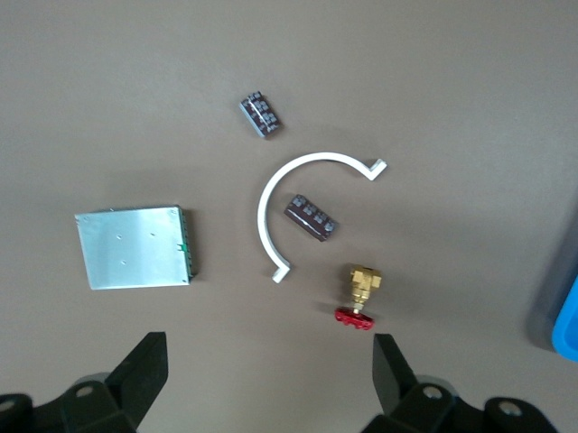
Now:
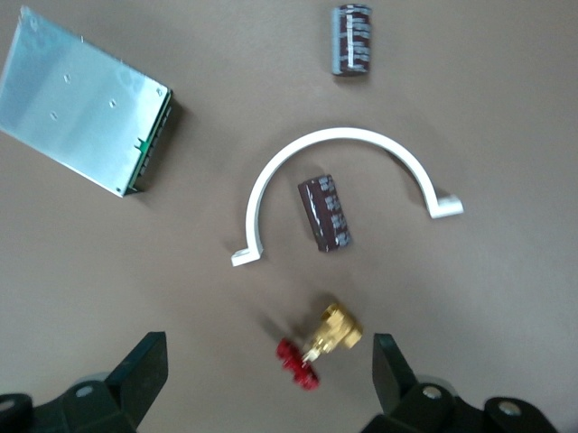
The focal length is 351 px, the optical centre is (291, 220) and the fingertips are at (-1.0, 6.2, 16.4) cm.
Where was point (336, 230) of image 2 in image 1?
[322, 224]
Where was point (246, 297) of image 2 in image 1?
[298, 297]
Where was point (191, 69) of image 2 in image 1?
[180, 185]
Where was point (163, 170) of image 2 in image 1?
[201, 254]
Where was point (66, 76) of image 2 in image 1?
[118, 236]
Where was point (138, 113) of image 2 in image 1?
[169, 230]
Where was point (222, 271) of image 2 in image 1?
[273, 291]
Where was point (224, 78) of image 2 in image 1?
[203, 179]
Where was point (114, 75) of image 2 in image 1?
[143, 218]
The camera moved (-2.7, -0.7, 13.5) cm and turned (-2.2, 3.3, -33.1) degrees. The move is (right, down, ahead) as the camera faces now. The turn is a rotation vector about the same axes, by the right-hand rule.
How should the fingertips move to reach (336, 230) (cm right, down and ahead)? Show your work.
In image 1: (322, 224)
Lens distortion: small
Without the rotation = (322, 224) rotated by (2.2, -3.3, 33.1) degrees = (299, 222)
Parallax in x = 299 − 336 = -37 px
Pixels from centre = 299 − 291 = 8 px
Depth = (focal length × move right − pixels from centre × move ahead) / parallax = (351 × (-2.7) − 8 × 13.5) / (-37) = (-947.7 − 108) / (-37) = -1055.7 / (-37) = 28.5 cm
Right of the camera = (x − centre x) × depth / focal length = (336 − 291) × 28.5 / 351 = 3.7 cm
Down from the camera = (y − centre y) × depth / focal length = (230 − 220) × 28.5 / 351 = 0.8 cm
From the fingertips = (right, down, depth) − fingertips = (3.7, 0.8, 28.5) − (-1.0, 6.2, 16.4) = (4.7, -5.4, 12.1) cm
Between the fingers? no
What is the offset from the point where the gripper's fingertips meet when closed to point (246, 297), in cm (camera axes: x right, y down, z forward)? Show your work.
In image 1: (298, 297)
Lens distortion: small
Without the rotation = (298, 297) rotated by (2.2, -3.3, 33.1) degrees = (240, 270)
Parallax in y = 270 − 297 = -27 px
Pixels from centre = 270 − 220 = 50 px
Depth = (focal length × move down − pixels from centre × move ahead) / parallax = (351 × (-0.7) − 50 × 13.5) / (-27) = (-245.7 − 675) / (-27) = -920.7 / (-27) = 34.1 cm
Right of the camera = (x − centre x) × depth / focal length = (246 − 291) × 34.1 / 351 = -4.4 cm
Down from the camera = (y − centre y) × depth / focal length = (297 − 220) × 34.1 / 351 = 7.5 cm
From the fingertips = (right, down, depth) − fingertips = (-4.4, 7.5, 34.1) − (-1.0, 6.2, 16.4) = (-3.4, 1.3, 17.7) cm
Between the fingers? no
